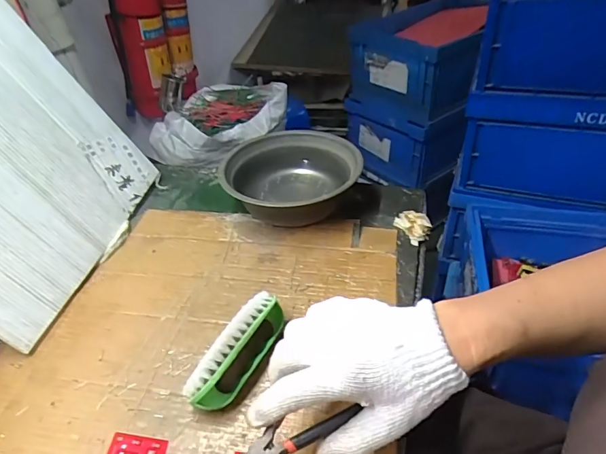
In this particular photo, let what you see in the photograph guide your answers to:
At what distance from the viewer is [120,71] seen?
119.4 cm

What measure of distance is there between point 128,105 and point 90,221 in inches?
34.48

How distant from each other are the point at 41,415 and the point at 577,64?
0.935 metres

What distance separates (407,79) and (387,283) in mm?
979

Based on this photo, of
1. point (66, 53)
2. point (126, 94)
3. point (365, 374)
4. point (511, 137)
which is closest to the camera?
point (365, 374)

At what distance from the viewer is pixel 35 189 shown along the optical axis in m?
0.479

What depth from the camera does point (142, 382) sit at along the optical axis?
39.5 centimetres

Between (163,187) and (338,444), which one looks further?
(163,187)

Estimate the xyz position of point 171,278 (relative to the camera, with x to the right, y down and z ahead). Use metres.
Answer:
(-0.158, 0.062, 0.498)

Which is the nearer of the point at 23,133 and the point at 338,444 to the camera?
the point at 338,444

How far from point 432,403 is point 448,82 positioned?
1.111 m

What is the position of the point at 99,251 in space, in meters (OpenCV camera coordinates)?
(-0.258, 0.031, 0.526)

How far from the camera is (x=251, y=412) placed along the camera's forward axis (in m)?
0.289

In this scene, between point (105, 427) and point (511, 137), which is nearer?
point (105, 427)

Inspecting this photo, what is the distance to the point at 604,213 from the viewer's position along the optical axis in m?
0.843

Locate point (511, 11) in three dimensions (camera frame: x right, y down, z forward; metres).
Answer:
(0.355, -0.368, 0.708)

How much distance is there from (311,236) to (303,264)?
4.9 cm

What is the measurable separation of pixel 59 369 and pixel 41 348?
4.2cm

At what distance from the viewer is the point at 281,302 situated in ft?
1.500

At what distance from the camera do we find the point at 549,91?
0.794 m

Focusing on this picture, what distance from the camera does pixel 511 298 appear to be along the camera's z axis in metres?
0.316

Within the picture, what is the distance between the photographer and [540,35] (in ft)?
2.362

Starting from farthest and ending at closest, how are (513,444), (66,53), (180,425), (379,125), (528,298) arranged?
(379,125) → (66,53) → (513,444) → (180,425) → (528,298)
